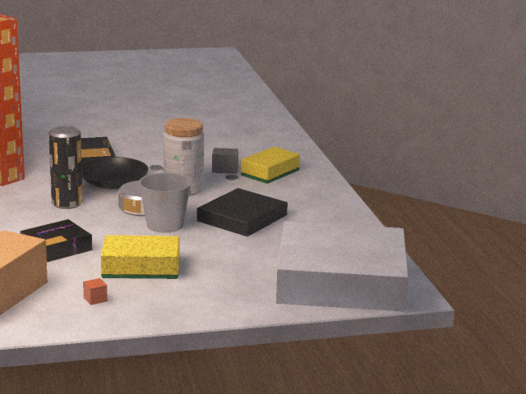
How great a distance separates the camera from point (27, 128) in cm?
234.0

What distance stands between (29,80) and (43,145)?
1.489 ft

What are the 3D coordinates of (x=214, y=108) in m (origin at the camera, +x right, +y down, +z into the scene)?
(-0.105, -0.192, 2.503)

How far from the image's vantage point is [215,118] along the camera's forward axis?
2.439 metres

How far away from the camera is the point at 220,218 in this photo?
6.207 ft

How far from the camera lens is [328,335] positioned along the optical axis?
1623 mm

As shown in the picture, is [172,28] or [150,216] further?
[172,28]

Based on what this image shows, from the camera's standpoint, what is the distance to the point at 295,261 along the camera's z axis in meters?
1.659

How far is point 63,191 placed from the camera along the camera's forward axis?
193.9 centimetres

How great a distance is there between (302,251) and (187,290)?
0.581 feet

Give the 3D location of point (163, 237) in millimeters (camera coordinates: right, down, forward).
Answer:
(-153, 62, 1763)

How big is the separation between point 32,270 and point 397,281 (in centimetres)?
52.1

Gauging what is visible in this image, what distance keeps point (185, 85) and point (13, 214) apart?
82.2cm

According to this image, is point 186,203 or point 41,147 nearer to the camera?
point 186,203

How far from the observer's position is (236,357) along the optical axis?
10.225 ft

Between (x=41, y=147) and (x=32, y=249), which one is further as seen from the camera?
(x=41, y=147)

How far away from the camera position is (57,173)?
6.330 feet
